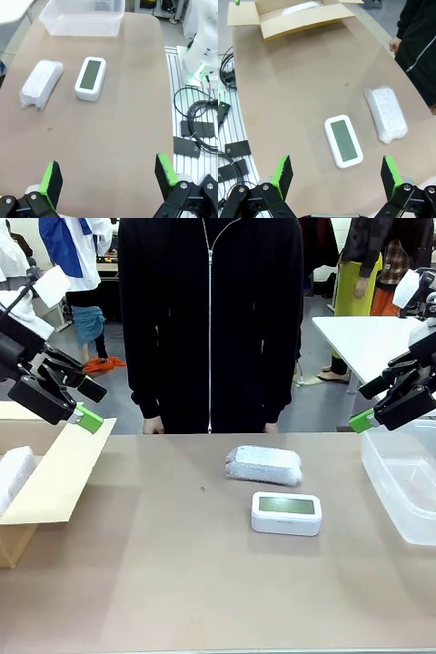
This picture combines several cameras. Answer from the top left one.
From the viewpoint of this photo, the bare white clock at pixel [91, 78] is fifty-one centimetres away.
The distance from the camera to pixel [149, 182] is forty-two centimetres.
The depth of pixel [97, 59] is fifty-four centimetres.
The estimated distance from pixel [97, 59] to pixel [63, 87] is fourteen centimetres.
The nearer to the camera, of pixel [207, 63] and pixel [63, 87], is pixel [63, 87].
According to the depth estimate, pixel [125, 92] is fifty-four centimetres from the camera.
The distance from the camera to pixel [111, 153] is forty-six centimetres.
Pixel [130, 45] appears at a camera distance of sixty-three centimetres.
